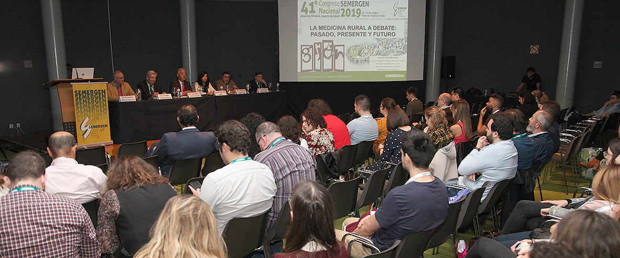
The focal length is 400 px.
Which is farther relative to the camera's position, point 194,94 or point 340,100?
point 340,100

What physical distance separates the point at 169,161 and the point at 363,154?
2.27m

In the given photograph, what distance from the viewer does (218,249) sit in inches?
63.9

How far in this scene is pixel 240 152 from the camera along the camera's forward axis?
2.68m

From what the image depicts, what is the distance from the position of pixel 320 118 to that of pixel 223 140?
1.85 m

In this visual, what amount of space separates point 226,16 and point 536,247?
11124 mm

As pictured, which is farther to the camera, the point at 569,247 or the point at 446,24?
the point at 446,24

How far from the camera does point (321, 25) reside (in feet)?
32.2

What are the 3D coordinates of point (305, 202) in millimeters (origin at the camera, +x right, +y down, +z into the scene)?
(-17, 306, 1689)

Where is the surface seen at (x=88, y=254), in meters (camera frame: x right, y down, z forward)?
(-1.17, 0.66, 2.12)

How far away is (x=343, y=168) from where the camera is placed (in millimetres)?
4747

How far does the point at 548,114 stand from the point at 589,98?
7.91 meters

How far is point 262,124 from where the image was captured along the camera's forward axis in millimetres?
3271

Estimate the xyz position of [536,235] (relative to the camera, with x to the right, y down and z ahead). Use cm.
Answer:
(147, 69, 262)

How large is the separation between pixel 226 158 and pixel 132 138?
4830mm

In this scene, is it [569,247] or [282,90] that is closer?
[569,247]

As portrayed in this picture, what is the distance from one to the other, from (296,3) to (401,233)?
27.6 feet

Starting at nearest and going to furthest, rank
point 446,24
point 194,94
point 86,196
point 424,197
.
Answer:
point 424,197 < point 86,196 < point 194,94 < point 446,24

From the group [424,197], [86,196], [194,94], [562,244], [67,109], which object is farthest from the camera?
[194,94]

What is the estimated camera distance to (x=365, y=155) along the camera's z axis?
5052 millimetres

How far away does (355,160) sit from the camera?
4.98 m

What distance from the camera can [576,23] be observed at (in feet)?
30.6

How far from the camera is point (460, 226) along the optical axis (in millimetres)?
3076
